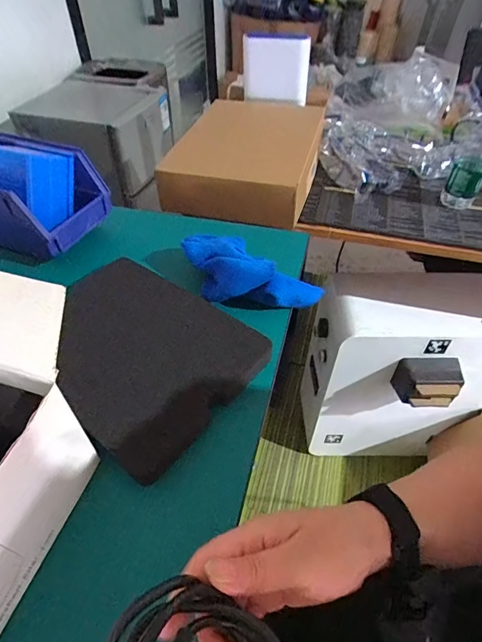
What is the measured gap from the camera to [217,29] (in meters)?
2.223

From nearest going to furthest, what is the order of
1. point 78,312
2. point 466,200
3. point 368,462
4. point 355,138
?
point 78,312, point 466,200, point 355,138, point 368,462

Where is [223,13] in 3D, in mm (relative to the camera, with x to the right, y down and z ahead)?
(-97, -1673, 2167)

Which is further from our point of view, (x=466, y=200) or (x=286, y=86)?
(x=286, y=86)

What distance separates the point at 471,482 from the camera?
35.2cm

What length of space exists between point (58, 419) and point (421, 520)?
28.3 centimetres

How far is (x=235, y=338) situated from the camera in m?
0.454

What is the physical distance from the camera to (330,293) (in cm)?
89.8

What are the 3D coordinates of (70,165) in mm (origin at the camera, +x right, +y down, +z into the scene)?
(-247, -224, 576)

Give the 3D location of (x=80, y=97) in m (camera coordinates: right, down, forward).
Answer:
(-0.515, -0.716, 1.279)

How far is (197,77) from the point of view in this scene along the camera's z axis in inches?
91.76

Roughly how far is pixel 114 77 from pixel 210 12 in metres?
1.179

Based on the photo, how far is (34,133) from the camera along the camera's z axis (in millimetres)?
1130

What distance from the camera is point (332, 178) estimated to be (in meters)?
0.802

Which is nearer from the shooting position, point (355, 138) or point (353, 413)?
point (355, 138)

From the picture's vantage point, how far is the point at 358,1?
5.639 ft

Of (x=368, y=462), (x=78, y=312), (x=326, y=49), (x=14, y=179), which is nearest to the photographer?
(x=78, y=312)

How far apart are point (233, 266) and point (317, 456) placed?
2.682 ft

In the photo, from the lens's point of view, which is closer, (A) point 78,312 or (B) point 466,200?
(A) point 78,312

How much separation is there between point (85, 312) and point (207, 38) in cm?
231.3

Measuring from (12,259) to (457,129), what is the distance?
0.885m

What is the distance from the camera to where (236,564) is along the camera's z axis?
0.237 metres

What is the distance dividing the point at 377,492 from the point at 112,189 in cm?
111.8
